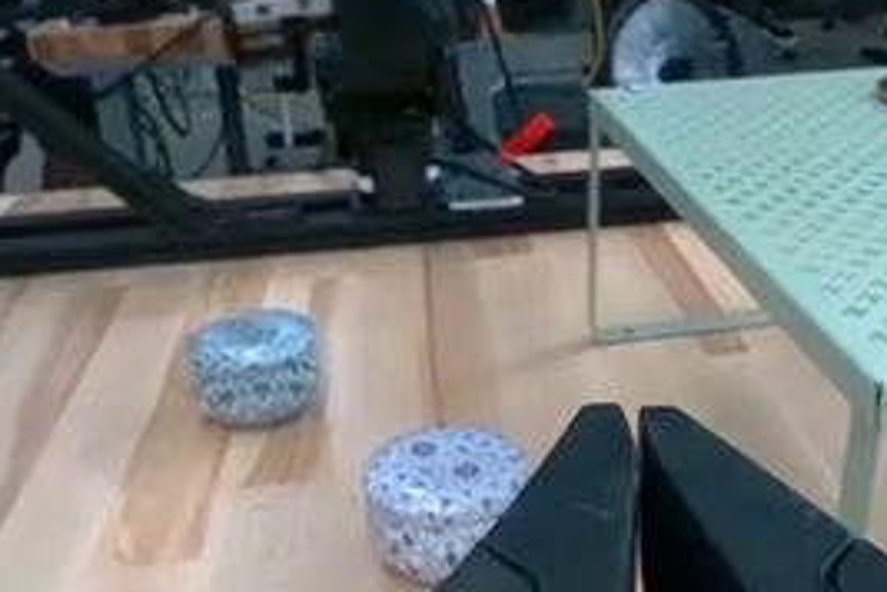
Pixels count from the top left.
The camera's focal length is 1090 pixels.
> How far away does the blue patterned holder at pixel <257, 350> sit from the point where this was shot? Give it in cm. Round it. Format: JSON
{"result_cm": 51}
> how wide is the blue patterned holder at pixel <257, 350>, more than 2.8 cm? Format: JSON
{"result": true}
